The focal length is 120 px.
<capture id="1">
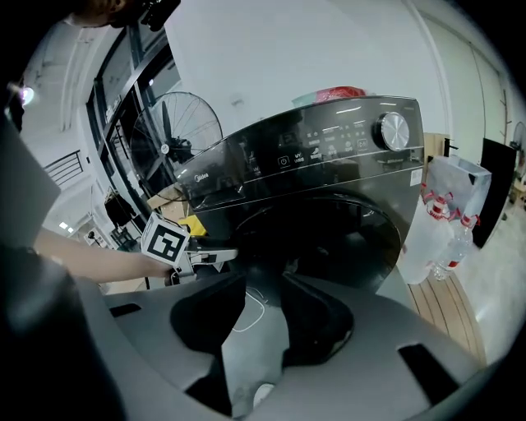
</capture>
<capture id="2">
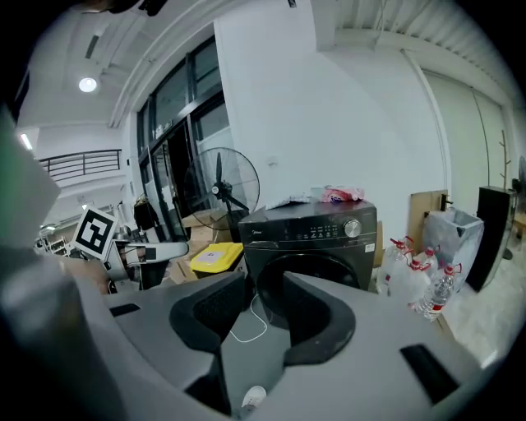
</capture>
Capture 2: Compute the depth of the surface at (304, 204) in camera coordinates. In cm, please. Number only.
64

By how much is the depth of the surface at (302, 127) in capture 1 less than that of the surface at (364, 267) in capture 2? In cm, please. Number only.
23

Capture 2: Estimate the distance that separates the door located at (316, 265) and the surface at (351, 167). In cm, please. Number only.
94

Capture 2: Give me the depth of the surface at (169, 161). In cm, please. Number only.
203

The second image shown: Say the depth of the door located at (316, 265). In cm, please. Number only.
45

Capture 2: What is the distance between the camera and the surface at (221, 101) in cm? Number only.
146

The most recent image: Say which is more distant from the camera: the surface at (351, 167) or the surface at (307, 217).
surface at (351, 167)

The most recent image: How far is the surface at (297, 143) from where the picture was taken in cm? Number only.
102

